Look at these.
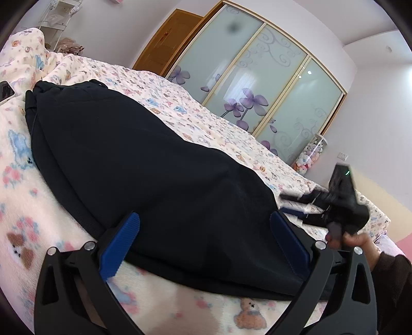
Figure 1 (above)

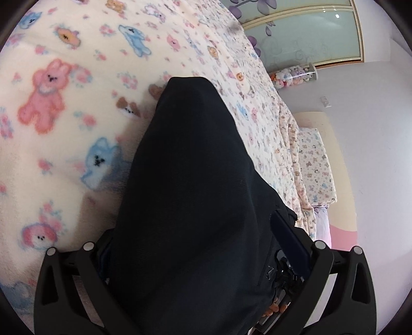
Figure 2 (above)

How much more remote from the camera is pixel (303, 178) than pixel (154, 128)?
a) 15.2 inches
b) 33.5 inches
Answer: b
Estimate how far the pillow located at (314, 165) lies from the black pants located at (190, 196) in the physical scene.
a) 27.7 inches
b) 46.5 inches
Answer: b
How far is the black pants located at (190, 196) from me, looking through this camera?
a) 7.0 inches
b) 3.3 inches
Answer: b
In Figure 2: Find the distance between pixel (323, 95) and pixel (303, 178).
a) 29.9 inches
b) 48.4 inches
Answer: b
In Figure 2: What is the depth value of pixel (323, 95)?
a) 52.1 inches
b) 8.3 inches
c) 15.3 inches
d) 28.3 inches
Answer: a
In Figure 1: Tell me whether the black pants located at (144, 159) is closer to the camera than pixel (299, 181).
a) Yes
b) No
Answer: a
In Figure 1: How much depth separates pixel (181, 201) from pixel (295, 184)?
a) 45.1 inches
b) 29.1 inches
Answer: b
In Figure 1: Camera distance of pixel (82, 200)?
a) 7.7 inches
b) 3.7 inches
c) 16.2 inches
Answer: b
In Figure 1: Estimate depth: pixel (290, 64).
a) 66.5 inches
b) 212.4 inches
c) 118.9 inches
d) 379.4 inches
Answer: a
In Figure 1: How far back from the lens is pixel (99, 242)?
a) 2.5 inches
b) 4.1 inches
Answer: a
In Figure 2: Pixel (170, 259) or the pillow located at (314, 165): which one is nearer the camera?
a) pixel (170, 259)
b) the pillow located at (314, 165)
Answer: a
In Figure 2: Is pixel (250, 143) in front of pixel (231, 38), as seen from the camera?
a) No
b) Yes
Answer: b
